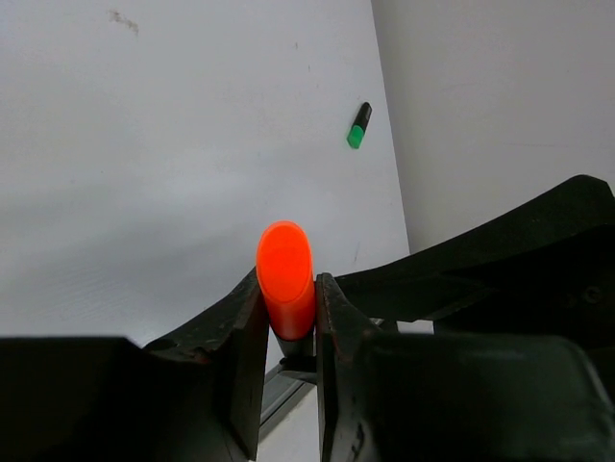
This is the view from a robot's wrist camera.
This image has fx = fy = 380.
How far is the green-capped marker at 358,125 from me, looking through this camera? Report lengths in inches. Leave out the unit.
25.3
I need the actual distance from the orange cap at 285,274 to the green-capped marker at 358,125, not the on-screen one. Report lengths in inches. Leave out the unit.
22.6
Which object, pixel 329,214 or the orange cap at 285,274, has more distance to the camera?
pixel 329,214
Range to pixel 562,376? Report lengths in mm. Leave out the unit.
32
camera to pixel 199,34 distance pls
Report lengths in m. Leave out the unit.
0.393
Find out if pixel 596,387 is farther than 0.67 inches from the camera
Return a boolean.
true
